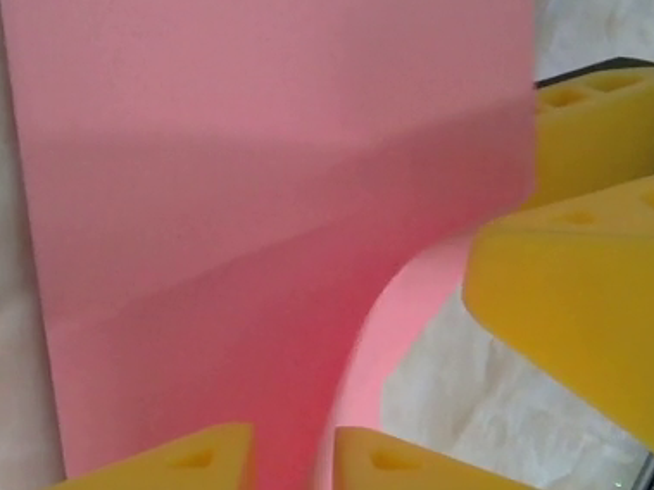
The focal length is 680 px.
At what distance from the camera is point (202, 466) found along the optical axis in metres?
0.080

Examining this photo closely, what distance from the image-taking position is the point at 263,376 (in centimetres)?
13.1

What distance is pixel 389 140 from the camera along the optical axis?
0.407 ft

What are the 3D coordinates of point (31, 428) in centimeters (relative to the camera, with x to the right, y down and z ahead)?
(-5.2, 3.2, 11.7)

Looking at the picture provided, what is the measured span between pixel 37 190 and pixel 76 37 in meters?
0.026

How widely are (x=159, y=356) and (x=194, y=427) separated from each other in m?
0.016

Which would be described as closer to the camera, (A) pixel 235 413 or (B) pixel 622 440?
(A) pixel 235 413

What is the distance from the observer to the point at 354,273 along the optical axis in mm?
129

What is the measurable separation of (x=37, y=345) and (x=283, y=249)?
4.7 centimetres

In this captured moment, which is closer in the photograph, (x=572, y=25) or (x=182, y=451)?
(x=182, y=451)

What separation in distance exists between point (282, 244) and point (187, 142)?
26 millimetres

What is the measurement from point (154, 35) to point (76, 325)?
0.052 m

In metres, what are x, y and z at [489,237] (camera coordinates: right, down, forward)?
(0.021, -0.001, 0.091)

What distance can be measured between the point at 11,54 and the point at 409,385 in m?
0.145

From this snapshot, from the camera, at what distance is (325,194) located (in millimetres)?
125

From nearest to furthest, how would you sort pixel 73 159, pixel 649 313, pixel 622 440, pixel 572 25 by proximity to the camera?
1. pixel 649 313
2. pixel 73 159
3. pixel 572 25
4. pixel 622 440

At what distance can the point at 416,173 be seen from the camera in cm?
12.5

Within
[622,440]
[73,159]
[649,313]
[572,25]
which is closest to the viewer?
[649,313]

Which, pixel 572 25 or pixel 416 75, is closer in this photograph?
pixel 416 75

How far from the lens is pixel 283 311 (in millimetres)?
129

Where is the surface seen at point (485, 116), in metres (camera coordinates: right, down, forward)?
(0.029, -0.023, 0.124)

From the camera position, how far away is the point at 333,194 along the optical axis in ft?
0.410

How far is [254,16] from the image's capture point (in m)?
0.120
